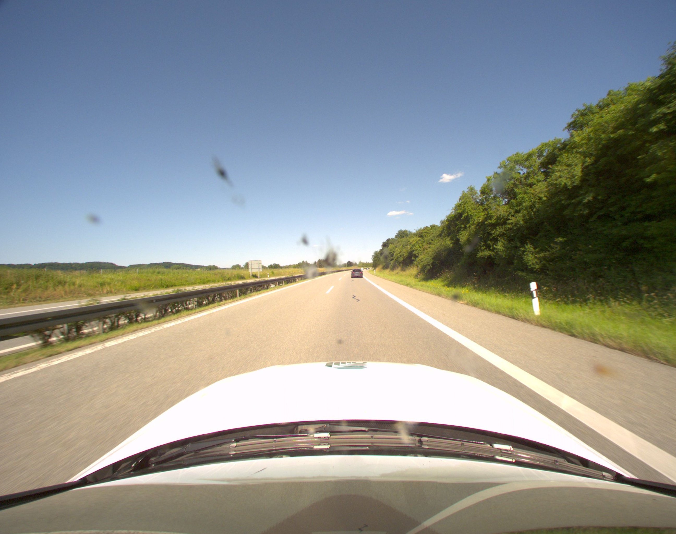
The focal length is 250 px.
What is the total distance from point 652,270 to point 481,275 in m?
9.29

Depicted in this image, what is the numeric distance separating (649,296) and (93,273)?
43.9 meters

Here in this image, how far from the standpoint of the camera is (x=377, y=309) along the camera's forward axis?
9.14m

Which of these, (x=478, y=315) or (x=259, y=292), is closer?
(x=478, y=315)

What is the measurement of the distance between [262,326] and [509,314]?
7250mm

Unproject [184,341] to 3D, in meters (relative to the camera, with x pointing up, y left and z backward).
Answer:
(-1.59, 3.35, -5.35)

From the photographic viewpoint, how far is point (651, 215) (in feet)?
25.5

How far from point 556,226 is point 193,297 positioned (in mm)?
15882

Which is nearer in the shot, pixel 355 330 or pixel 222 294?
pixel 355 330

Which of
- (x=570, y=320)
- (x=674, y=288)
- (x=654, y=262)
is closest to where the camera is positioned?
(x=570, y=320)

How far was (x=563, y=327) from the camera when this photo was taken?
231 inches

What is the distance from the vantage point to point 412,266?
130ft

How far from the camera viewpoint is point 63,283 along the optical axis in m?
21.6

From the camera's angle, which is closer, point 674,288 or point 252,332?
point 252,332

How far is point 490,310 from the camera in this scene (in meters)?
8.49

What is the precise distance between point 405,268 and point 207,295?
39.0 m

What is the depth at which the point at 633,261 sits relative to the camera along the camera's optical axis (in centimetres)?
834

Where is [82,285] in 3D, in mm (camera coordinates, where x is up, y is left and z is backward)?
(-1790, 23479, -22775)

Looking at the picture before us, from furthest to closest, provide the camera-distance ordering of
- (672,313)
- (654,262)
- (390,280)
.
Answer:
(390,280) > (654,262) > (672,313)

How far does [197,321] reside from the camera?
24.7 feet

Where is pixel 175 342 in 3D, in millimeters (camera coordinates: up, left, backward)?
(-1605, 3518, -5338)

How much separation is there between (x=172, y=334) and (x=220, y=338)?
1320 millimetres

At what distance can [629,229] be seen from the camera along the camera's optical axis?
27.1ft
